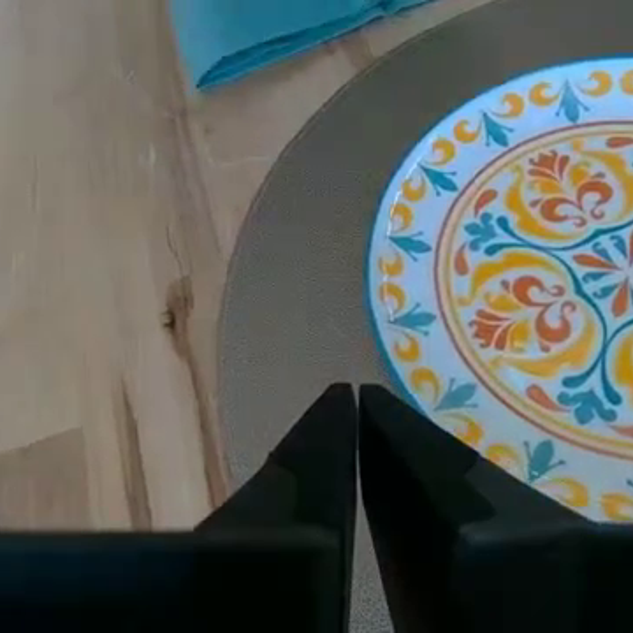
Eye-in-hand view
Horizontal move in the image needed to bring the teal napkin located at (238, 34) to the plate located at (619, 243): right.
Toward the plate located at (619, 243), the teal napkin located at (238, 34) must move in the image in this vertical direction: down.
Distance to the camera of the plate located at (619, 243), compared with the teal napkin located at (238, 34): closer.
